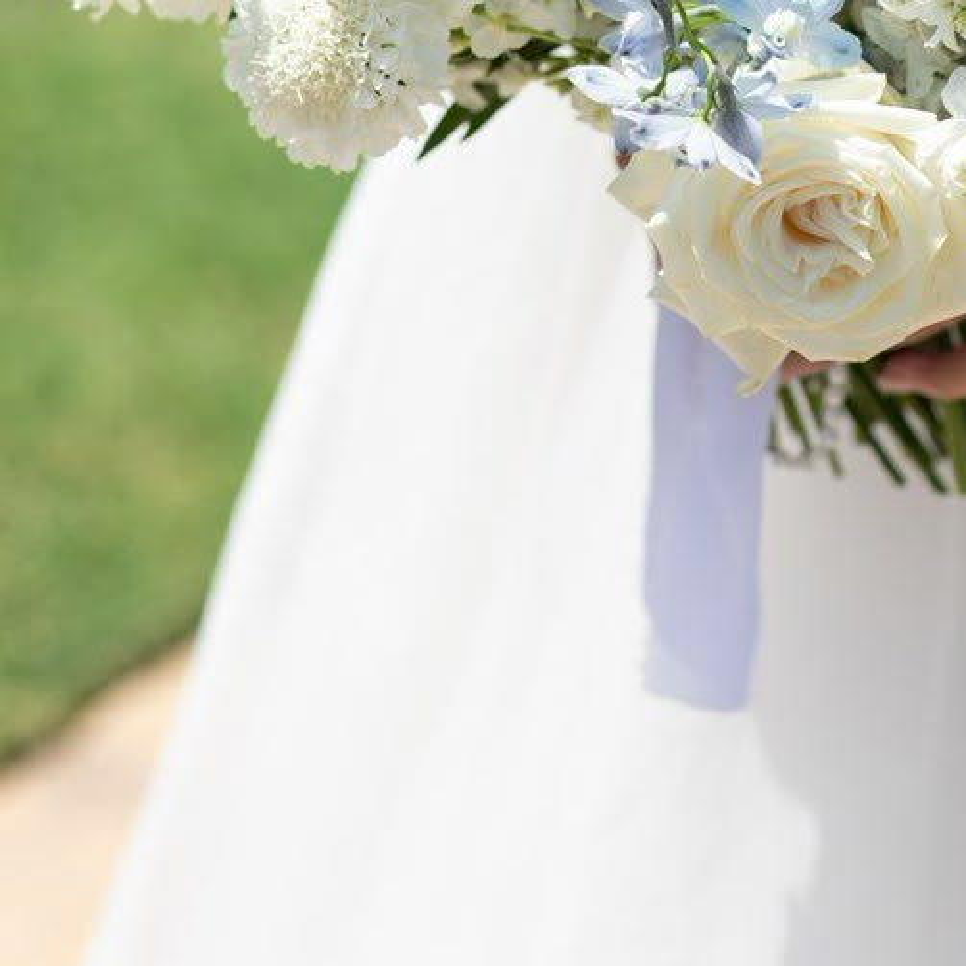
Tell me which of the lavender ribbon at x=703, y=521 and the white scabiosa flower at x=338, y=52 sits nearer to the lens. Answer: the white scabiosa flower
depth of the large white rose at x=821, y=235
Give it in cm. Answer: 100.5 cm
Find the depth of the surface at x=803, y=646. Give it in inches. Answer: 54.7 in
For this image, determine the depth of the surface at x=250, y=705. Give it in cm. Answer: 160.3 cm
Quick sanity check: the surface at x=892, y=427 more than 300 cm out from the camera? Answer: no
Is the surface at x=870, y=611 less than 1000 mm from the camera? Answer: no
